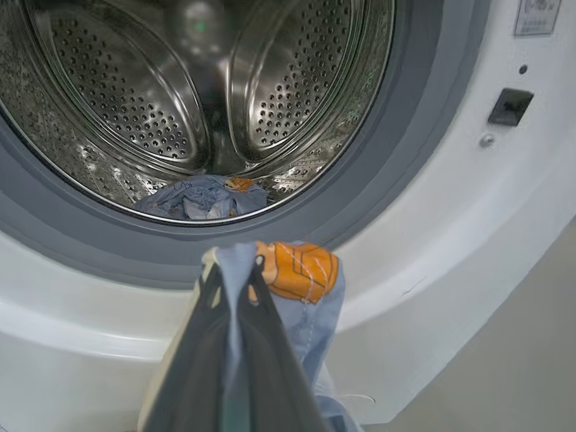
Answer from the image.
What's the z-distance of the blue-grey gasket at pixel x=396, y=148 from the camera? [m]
Approximately 0.207 m.

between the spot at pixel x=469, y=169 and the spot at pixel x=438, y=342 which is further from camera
The spot at pixel x=438, y=342.

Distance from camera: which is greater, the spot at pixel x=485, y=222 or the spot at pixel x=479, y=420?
The spot at pixel x=479, y=420.

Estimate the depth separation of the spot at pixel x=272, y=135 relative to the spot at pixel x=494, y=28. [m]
Approximately 0.339 m.

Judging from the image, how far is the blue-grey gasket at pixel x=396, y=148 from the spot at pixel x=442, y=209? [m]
Approximately 0.071 m.

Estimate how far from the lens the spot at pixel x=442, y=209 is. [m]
Approximately 0.246 m.

